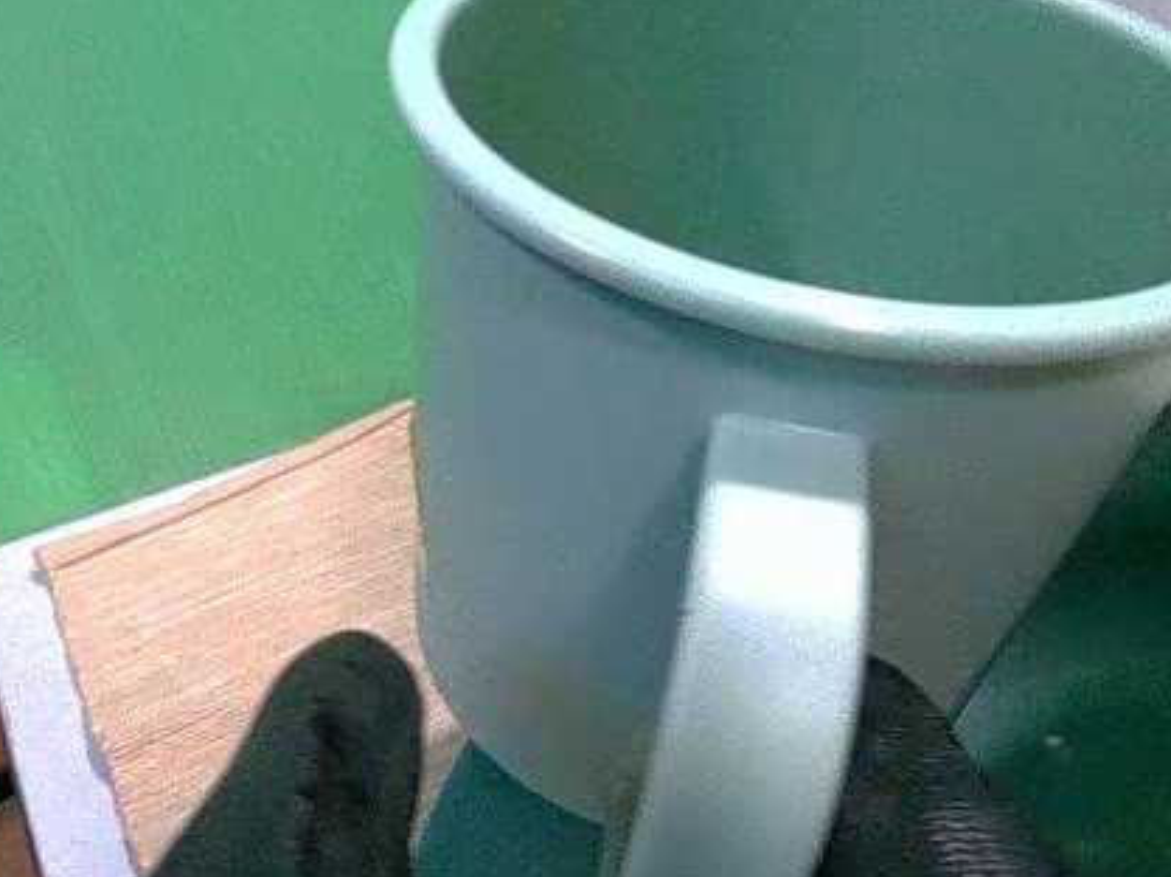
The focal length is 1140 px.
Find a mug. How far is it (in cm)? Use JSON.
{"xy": [838, 248], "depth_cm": 15.7}
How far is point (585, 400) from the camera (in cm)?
9.5
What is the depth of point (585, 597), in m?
0.112
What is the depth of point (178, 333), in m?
0.284
